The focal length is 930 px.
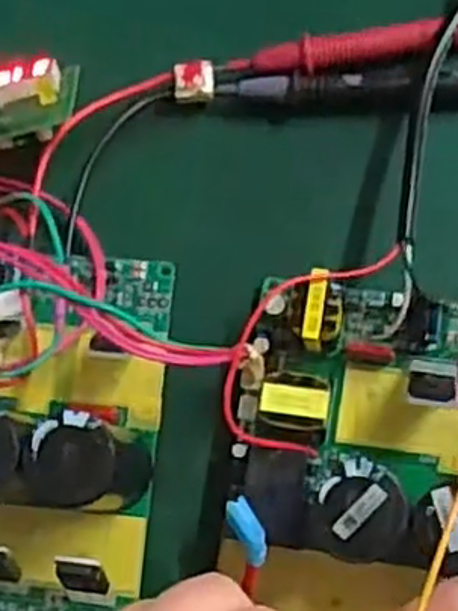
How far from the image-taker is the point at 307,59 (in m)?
0.345

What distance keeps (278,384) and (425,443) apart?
0.056m

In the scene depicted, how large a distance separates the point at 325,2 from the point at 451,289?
0.677 ft

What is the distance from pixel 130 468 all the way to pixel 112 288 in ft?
0.218

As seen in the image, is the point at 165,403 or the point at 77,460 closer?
the point at 77,460

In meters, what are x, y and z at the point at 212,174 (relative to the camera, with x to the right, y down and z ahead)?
(-0.007, -0.052, 0.380)

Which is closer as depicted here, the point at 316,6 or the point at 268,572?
the point at 268,572

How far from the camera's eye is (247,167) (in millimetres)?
377

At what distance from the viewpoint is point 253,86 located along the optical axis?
34.8cm

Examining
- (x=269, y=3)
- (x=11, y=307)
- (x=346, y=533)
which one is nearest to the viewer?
(x=346, y=533)

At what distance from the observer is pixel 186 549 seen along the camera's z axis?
328 millimetres

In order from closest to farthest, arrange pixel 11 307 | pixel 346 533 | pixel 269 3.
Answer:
pixel 346 533 < pixel 11 307 < pixel 269 3

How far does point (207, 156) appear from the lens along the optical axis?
376 mm

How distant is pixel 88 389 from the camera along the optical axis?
13.29 inches

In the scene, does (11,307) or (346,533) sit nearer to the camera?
(346,533)

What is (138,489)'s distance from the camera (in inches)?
12.99

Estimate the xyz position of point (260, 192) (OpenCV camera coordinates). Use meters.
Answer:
(0.013, -0.045, 0.383)

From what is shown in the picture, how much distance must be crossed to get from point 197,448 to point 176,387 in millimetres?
23

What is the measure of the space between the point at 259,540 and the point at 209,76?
175 millimetres

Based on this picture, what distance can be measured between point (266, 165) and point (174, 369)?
95mm

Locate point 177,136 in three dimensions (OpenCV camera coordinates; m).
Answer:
(-0.020, -0.065, 0.370)

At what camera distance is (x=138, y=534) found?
32.6 centimetres

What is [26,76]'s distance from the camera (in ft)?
1.138
